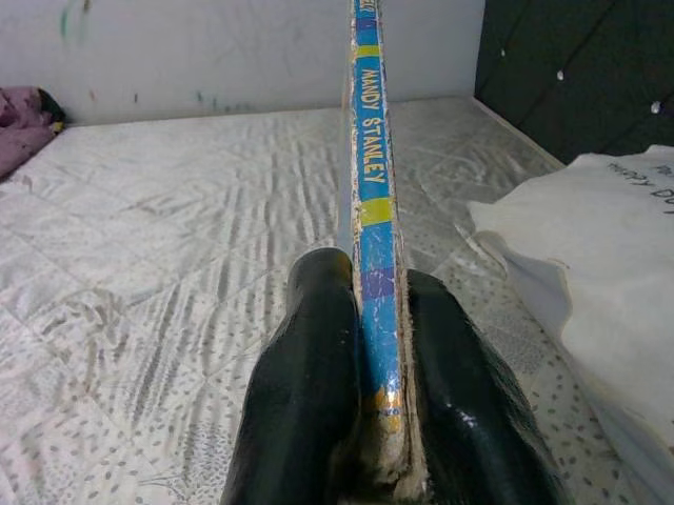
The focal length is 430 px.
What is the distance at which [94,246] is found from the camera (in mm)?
768

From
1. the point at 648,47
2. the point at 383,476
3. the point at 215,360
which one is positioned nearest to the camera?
the point at 383,476

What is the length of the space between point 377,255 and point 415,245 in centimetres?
67.0

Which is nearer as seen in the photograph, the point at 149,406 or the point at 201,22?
the point at 149,406

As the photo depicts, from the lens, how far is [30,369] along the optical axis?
1.802ft

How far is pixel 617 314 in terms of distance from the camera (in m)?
0.438

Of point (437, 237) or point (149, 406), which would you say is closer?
point (149, 406)

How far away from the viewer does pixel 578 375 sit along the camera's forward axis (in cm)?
47.5

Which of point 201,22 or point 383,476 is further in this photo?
point 201,22

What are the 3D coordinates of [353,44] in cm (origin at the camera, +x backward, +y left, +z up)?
(-13.1, -0.5, 6.3)

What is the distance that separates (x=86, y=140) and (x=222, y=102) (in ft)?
1.303

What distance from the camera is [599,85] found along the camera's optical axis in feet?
2.687

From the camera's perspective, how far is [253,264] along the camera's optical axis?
27.84 inches

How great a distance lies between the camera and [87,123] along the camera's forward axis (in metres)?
1.315

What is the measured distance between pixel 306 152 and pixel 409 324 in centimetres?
103.1

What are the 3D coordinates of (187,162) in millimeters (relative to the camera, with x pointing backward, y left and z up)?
(-1044, 362, 217)

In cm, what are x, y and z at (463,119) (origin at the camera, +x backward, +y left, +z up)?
(-119.9, -35.9, 37.2)

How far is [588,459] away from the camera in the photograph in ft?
1.421

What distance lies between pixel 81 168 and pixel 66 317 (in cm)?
56.7

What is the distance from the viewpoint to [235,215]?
32.81 inches

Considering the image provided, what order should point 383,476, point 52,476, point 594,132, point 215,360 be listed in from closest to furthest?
1. point 383,476
2. point 52,476
3. point 215,360
4. point 594,132

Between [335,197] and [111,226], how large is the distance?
1.441 feet

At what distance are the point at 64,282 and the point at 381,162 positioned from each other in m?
0.747
